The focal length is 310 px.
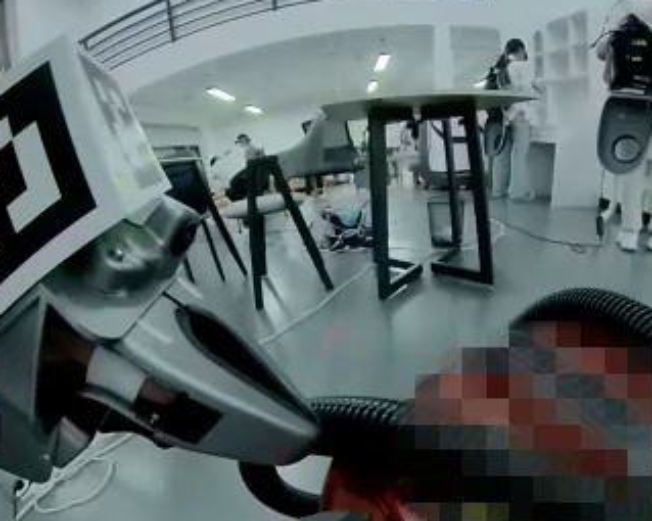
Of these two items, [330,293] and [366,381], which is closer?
[366,381]

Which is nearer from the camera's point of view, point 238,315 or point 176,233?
point 176,233

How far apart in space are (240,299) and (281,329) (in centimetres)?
50.1

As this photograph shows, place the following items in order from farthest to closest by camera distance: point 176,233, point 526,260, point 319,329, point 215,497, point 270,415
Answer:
1. point 526,260
2. point 319,329
3. point 215,497
4. point 176,233
5. point 270,415

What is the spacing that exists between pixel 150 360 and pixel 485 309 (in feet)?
3.871

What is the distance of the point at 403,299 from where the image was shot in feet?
4.162

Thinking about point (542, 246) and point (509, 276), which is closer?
point (509, 276)

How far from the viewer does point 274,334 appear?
122.4 centimetres

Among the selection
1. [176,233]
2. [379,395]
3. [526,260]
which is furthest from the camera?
[526,260]

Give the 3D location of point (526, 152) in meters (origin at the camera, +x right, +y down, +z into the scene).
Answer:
(1.955, -1.239, 2.842)

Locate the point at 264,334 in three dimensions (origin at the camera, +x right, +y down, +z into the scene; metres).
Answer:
(-0.253, 0.286, 1.243)

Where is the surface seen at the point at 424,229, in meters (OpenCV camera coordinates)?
(0.703, -0.246, 2.247)

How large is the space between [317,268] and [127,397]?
1.392m

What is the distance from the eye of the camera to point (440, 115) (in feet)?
3.898

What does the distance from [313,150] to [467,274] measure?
85.8cm

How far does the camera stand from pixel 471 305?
111.6 cm

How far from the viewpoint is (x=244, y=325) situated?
53.35 inches

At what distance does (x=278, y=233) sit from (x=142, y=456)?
7.461 ft

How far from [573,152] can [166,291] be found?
335.4 centimetres

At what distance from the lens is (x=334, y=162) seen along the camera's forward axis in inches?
139.56

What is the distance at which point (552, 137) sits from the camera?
8.052 feet

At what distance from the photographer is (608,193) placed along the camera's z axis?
2328 millimetres

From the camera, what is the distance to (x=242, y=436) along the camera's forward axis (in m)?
0.110
